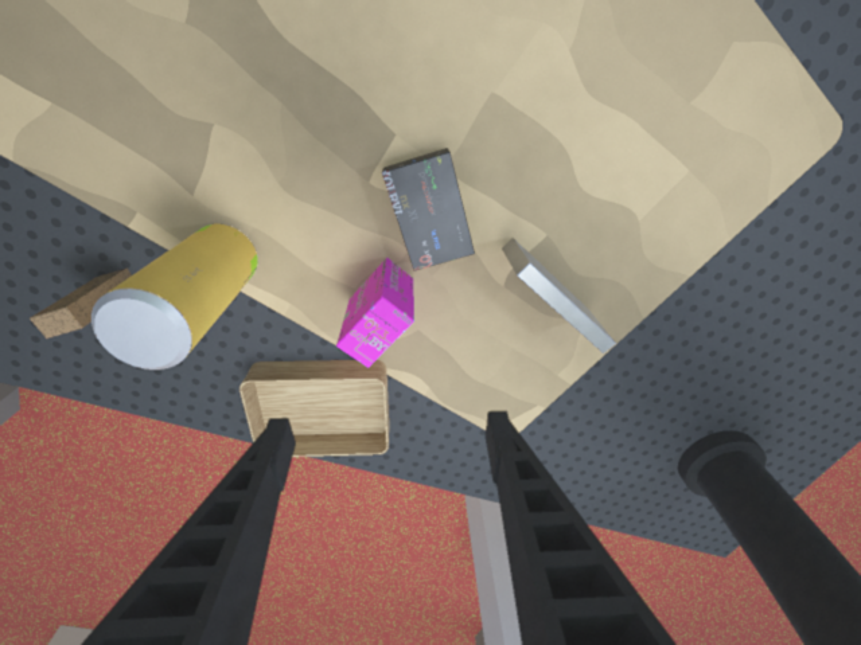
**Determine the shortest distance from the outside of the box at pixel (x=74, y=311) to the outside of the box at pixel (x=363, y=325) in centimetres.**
17.9

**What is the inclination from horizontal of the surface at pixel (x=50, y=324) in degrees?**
0

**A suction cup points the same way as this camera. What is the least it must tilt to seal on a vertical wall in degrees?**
61

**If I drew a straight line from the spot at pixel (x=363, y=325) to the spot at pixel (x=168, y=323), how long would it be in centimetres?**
11.9

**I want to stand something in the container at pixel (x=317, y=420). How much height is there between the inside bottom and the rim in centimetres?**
2.9

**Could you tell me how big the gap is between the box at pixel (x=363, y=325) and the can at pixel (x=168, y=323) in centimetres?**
8.1

